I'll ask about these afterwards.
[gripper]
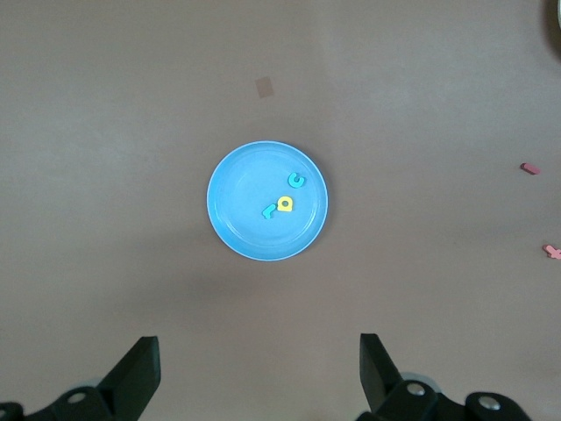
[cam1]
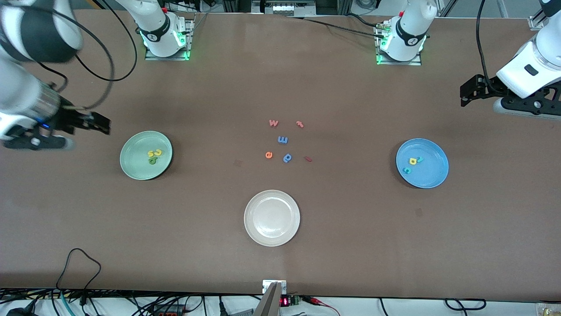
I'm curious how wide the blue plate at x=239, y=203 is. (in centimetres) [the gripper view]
roughly 19.9 centimetres

